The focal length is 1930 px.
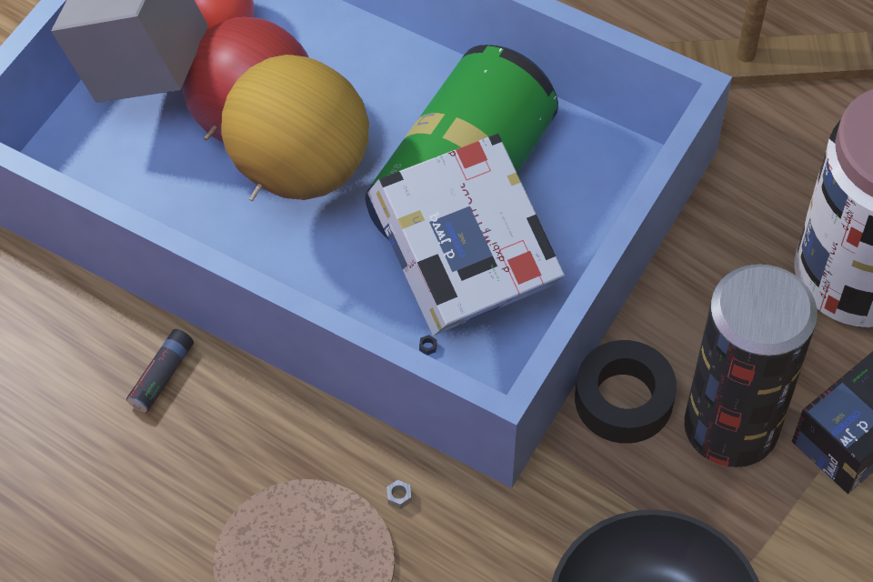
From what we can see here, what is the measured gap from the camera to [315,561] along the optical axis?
3.388 feet

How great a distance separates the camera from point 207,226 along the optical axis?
3.757 ft

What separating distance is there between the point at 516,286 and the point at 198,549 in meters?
0.223

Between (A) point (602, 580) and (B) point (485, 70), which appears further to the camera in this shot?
(B) point (485, 70)

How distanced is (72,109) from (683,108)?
1.227ft

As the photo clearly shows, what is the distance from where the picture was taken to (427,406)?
1.033 meters

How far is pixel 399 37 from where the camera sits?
122.0 centimetres

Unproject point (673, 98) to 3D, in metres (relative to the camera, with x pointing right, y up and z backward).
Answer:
(0.139, 0.113, -1.135)

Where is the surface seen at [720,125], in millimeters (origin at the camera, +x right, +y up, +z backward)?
(169, 98, -1149)

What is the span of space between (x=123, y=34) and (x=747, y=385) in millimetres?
398

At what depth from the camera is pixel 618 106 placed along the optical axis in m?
1.170

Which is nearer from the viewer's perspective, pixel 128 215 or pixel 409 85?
pixel 128 215

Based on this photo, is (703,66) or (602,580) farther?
(703,66)

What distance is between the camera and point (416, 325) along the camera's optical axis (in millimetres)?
1110

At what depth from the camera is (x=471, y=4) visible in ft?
3.827

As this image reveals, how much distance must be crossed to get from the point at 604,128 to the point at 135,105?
290mm

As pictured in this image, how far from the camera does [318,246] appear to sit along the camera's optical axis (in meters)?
1.138

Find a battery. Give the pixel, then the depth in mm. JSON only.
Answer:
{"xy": [160, 370], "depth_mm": 1083}
